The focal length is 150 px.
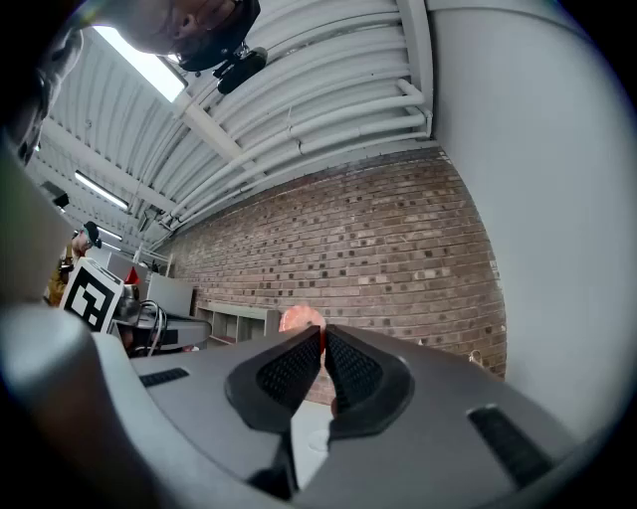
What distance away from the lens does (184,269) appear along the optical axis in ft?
5.677

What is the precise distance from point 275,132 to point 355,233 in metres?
1.262

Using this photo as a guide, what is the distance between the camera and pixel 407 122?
78.1 cm

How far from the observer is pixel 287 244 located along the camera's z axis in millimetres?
1140

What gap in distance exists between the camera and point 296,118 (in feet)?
3.268

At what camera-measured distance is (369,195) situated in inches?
40.21

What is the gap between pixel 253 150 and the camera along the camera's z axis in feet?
3.481

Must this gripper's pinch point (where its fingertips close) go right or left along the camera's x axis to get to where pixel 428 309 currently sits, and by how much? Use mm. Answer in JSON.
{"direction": "right", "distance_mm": 562}

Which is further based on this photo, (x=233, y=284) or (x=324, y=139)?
(x=233, y=284)

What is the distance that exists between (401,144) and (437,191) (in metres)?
0.607

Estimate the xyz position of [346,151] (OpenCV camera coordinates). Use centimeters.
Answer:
(20.4, -83.4, 109.6)

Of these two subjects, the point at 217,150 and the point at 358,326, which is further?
the point at 217,150

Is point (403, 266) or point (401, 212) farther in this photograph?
point (401, 212)

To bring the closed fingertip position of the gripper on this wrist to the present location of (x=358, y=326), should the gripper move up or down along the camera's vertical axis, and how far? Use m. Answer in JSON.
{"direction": "down", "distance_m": 0.355}

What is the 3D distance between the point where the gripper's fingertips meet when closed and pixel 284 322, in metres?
0.030

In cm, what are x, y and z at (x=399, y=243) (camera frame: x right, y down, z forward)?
(46.1, -5.7, 83.6)

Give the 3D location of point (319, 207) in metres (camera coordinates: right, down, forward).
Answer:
(-0.016, -0.355, 1.147)

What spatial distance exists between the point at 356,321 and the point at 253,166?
62.46 inches

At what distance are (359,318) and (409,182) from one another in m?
0.983

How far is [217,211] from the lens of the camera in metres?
1.833

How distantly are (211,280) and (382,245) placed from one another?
1.654 meters

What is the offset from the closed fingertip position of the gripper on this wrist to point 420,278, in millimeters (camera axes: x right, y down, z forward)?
(543, 91, 623)

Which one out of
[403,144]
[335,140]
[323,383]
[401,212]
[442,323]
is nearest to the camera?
[442,323]

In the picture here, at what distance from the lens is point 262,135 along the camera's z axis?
1.225 metres

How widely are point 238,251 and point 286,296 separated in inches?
28.92

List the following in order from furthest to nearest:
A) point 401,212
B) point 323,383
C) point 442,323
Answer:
point 401,212 → point 323,383 → point 442,323

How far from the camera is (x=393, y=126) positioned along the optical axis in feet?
2.711
